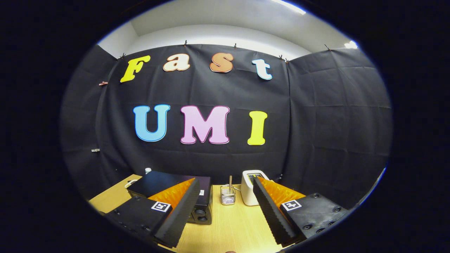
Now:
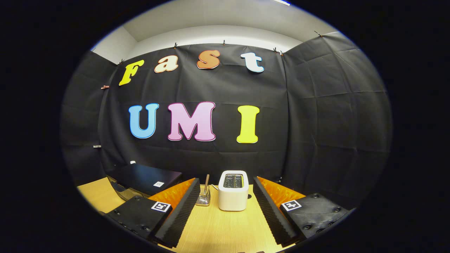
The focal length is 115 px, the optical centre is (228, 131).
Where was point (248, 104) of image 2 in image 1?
[257, 110]
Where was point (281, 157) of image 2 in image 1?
[282, 157]
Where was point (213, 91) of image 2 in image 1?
[226, 95]
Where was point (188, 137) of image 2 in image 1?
[202, 141]
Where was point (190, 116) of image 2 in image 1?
[204, 119]
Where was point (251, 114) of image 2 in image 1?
[260, 119]
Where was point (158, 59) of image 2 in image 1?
[167, 57]
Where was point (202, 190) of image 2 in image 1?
[226, 190]
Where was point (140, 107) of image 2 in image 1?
[147, 108]
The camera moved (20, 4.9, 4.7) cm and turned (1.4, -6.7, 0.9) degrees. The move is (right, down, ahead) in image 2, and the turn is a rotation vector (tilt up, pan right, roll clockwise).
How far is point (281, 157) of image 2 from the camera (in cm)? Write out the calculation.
In image 1: (282, 157)
Lens distortion: too large to triangulate
Estimated depth ~ 90.6 cm
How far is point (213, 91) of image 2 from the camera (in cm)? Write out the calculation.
In image 1: (226, 95)
Lens distortion: too large to triangulate
Estimated depth ~ 82.3 cm
